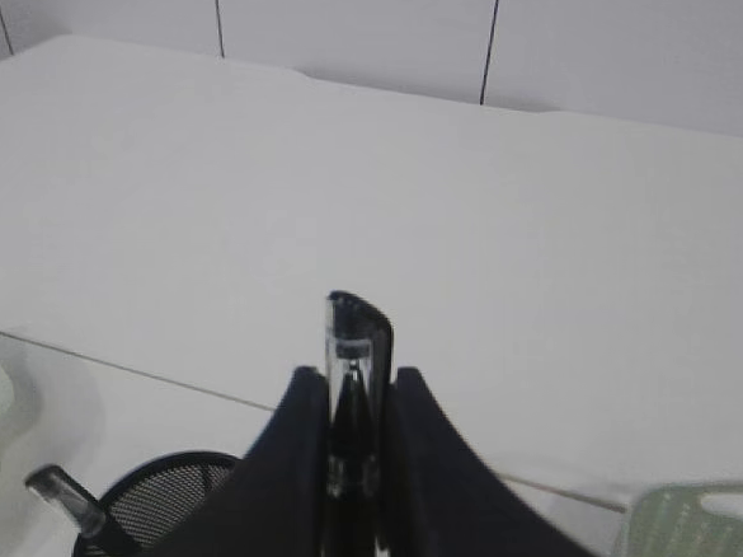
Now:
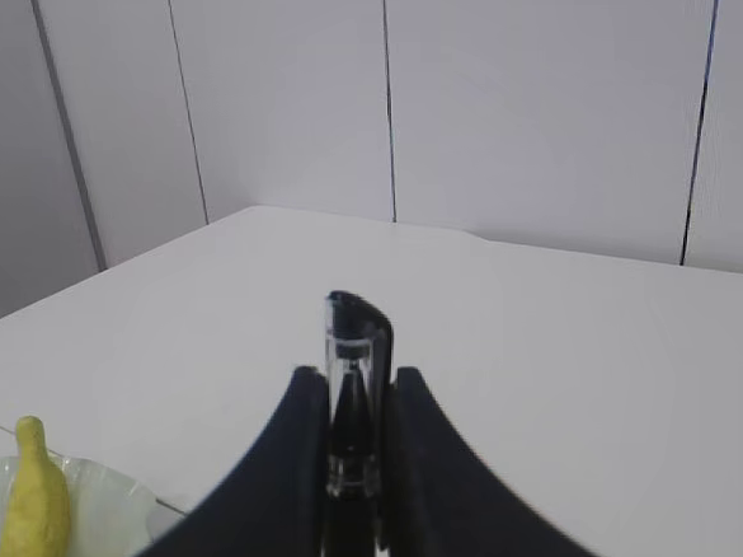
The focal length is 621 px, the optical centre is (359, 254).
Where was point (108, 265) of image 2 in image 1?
out of view
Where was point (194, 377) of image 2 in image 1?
[19, 219]
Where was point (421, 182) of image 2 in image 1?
[246, 14]
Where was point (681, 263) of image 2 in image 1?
[481, 102]
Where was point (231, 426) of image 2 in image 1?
[65, 263]
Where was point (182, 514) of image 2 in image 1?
[25, 342]
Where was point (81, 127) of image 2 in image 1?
out of view
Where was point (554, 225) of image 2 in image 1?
[375, 63]
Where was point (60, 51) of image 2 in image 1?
out of view
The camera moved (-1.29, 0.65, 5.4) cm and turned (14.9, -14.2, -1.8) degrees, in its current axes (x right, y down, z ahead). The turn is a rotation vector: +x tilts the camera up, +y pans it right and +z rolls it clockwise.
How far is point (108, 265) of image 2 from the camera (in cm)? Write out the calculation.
Match in image 1: out of view, so can't triangulate
Depth by eye ~ 157.2 cm
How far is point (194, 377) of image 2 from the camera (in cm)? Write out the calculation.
Match in image 1: (19, 219)
Lens distortion: small
Without the rotation = (19, 219) rotated by (-14.9, 14.2, 1.8) degrees = (194, 371)
Parallax in y = 371 - 377 = -6 px, too small to triangulate
Depth by eye ~ 61.9 cm
